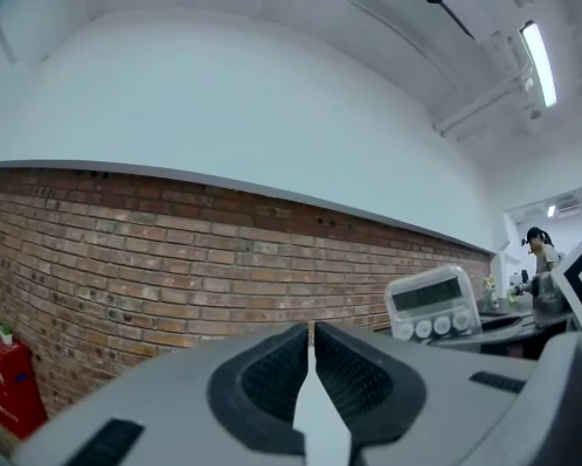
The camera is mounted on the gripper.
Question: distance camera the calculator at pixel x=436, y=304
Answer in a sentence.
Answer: The depth of the calculator at pixel x=436, y=304 is 133 mm.

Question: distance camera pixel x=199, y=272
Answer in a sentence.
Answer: The depth of pixel x=199, y=272 is 654 mm.

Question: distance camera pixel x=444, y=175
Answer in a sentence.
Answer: The depth of pixel x=444, y=175 is 1270 mm.

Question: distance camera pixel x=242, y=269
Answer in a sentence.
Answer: The depth of pixel x=242, y=269 is 710 mm.

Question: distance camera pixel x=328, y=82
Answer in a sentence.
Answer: The depth of pixel x=328, y=82 is 964 mm.

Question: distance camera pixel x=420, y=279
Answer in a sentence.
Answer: The depth of pixel x=420, y=279 is 146 mm.

